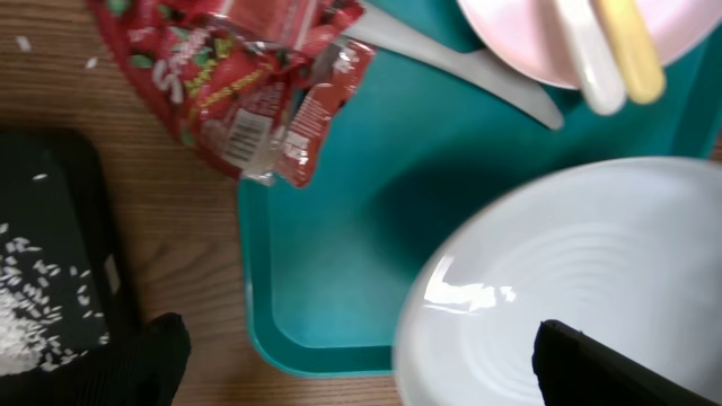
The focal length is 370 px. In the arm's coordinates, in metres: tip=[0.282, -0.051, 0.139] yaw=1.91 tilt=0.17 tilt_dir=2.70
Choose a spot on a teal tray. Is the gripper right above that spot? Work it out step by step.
Teal tray: at (432, 148)
Spot straight below the gripper: (333, 181)
Gap right in the image ≈ 0.062 m
Gap up in the image ≈ 0.020 m
Image right, in the arm's axes = (cos(yaw), sin(yaw)) = (cos(1.91), sin(1.91)) = (-0.333, 0.943)
Image up, in the arm's axes = (-sin(yaw), cos(yaw)) = (-0.943, -0.333)
Move = gap right × image right + gap up × image up = 0.062 × (-0.333, 0.943) + 0.020 × (-0.943, -0.333) = (-0.040, 0.052) m
Target = tip + move = (0.282, -0.051) + (-0.040, 0.052) = (0.242, 0.001) m
Length of the move = √((-0.040)² + 0.052²) = 0.066 m
Lined up (within 0.02 m)? 0.066 ≥ 0.02, so no
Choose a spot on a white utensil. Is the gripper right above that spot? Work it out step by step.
White utensil: at (592, 58)
Spot straight below the gripper: (333, 181)
Gap right in the image ≈ 0.136 m
Gap up in the image ≈ 0.074 m
Image right, in the arm's axes = (cos(yaw), sin(yaw)) = (cos(1.91), sin(1.91)) = (-0.333, 0.943)
Image up, in the arm's axes = (-sin(yaw), cos(yaw)) = (-0.943, -0.333)
Move = gap right × image right + gap up × image up = 0.136 × (-0.333, 0.943) + 0.074 × (-0.943, -0.333) = (-0.115, 0.104) m
Target = tip + move = (0.282, -0.051) + (-0.115, 0.104) = (0.167, 0.053) m
Length of the move = √((-0.115)² + 0.104²) = 0.155 m
Lined up (within 0.02 m)? 0.155 ≥ 0.02, so no
